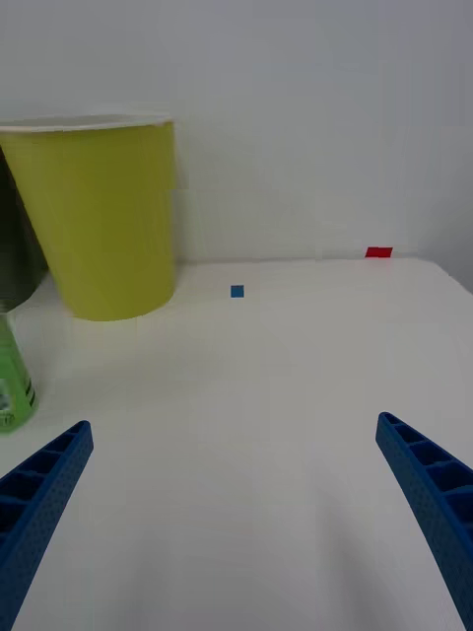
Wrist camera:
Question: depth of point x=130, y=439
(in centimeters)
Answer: 33.2

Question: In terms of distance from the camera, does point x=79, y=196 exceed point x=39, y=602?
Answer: yes

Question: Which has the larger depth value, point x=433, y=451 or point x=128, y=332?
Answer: point x=128, y=332

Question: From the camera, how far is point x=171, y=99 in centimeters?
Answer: 52.2

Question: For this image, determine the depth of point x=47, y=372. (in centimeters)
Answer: 41.3

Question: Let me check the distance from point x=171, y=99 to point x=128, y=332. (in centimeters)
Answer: 32.2

